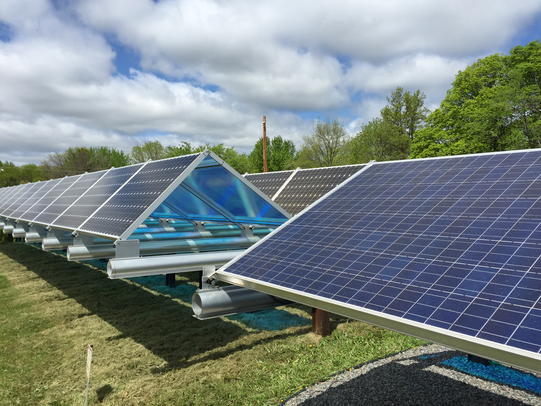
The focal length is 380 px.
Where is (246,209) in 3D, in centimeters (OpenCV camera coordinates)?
(-80, 21, 1255)

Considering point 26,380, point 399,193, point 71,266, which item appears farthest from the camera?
point 71,266

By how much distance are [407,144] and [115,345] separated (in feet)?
188

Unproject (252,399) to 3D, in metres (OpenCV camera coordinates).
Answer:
(-0.39, 4.15, 8.04)

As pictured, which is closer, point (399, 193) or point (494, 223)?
point (494, 223)

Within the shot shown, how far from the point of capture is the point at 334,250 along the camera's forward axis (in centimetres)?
588

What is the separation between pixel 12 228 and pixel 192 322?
617 inches

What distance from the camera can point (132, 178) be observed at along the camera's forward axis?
12773 mm

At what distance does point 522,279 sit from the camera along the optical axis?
390 centimetres

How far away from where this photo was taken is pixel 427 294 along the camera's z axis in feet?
13.5

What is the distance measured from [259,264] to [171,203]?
8.73 meters

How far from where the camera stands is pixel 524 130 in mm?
41594

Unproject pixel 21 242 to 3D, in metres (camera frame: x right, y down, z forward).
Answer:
(-23.40, 3.75, 35.69)

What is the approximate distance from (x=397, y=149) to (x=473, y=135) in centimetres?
1550

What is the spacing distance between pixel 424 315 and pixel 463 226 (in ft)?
6.93

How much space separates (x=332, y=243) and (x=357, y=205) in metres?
1.59

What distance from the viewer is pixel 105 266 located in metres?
23.0

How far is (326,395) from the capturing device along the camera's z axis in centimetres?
820

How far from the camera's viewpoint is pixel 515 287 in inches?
150

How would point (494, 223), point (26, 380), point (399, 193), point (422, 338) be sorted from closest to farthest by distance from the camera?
point (422, 338)
point (494, 223)
point (399, 193)
point (26, 380)

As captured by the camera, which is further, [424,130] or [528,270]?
[424,130]

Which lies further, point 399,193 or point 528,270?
point 399,193

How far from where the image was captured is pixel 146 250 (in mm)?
9875
